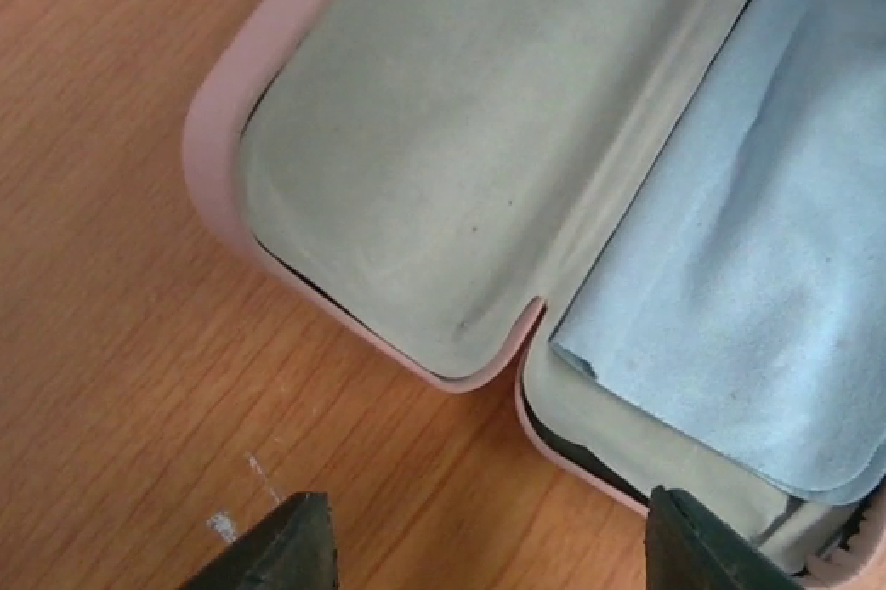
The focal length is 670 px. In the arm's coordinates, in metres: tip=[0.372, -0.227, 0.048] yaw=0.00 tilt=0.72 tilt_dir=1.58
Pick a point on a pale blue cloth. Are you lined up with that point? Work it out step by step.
Pale blue cloth: pixel (793, 254)
Where the gripper would land, going straight down: (490, 521)
Gap right in the image ≈ 0.059 m
Gap up in the image ≈ 0.049 m
Image right, in the arm's axes = (cos(yaw), sin(yaw)) = (cos(0.00), sin(0.00)) = (1.000, 0.000)
Image up, in the arm's axes = (-sin(yaw), cos(yaw)) = (0.000, 1.000)
Move = gap right × image right + gap up × image up = 0.059 × (1.000, 0.000) + 0.049 × (0.000, 1.000) = (0.059, 0.049) m
Goal = tip + move = (0.372, -0.227) + (0.059, 0.049) = (0.431, -0.178) m
Length of the move = √(0.059² + 0.049²) = 0.077 m
Lined up (within 0.02 m)? 0.077 ≥ 0.02, so no
